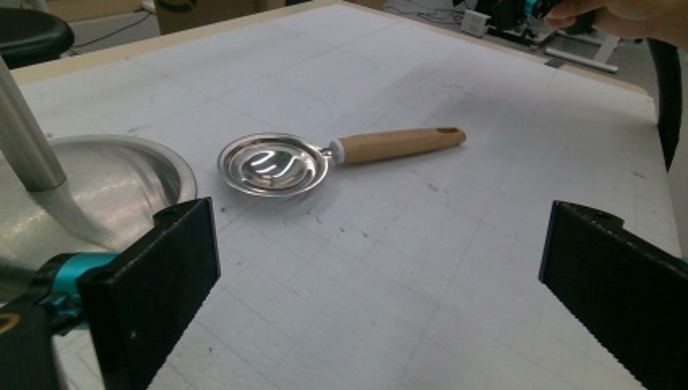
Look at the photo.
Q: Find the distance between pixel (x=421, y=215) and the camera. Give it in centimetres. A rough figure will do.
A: 24 cm.
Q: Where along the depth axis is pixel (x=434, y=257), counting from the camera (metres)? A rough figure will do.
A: 0.21 m.
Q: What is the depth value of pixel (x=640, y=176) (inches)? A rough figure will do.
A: 12 in.
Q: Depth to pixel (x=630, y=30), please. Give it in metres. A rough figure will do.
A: 0.32 m.
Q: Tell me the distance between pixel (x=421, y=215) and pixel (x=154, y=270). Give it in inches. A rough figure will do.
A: 8 in.
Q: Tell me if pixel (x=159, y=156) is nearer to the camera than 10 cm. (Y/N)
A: N.
